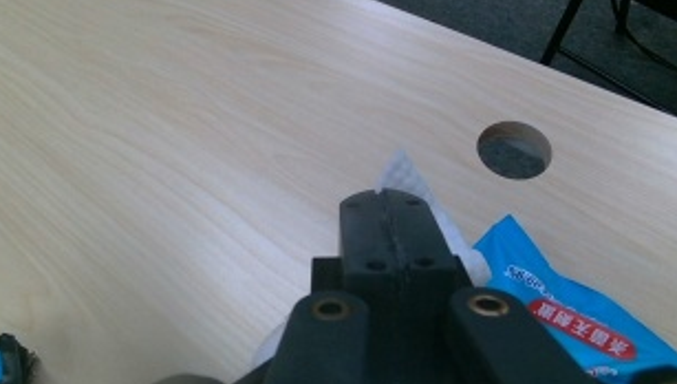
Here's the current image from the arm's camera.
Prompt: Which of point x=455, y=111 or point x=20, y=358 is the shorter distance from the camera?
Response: It's point x=20, y=358.

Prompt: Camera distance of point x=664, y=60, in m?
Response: 1.209 metres.

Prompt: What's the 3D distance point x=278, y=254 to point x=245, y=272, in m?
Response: Roughly 0.023 metres.

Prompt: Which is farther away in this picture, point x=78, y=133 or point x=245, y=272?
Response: That's point x=78, y=133.

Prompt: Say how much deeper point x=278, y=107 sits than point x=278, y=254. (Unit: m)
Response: By about 0.067 metres.

